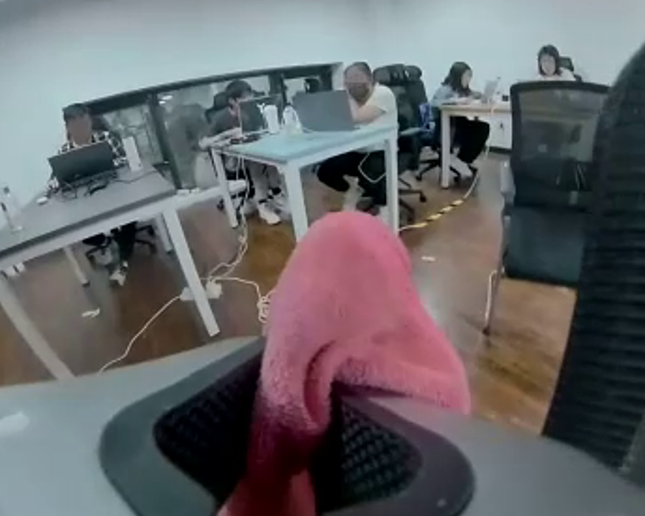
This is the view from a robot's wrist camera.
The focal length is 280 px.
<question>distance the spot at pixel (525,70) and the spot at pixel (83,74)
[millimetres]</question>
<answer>Measured point to point, the spot at pixel (525,70) and the spot at pixel (83,74) are 4572 mm apart.</answer>
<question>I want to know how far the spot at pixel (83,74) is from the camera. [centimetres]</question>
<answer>Along the camera's viewing axis, the spot at pixel (83,74) is 178.3 cm out.</answer>
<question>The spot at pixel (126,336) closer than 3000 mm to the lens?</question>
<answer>yes</answer>
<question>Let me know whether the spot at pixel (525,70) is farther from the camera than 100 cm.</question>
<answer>yes</answer>
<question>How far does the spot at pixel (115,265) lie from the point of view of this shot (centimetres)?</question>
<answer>The z-distance from the camera to the spot at pixel (115,265) is 175.1 cm.</answer>
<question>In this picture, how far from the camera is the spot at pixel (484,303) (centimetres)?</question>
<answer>The z-distance from the camera to the spot at pixel (484,303) is 129.5 cm.</answer>
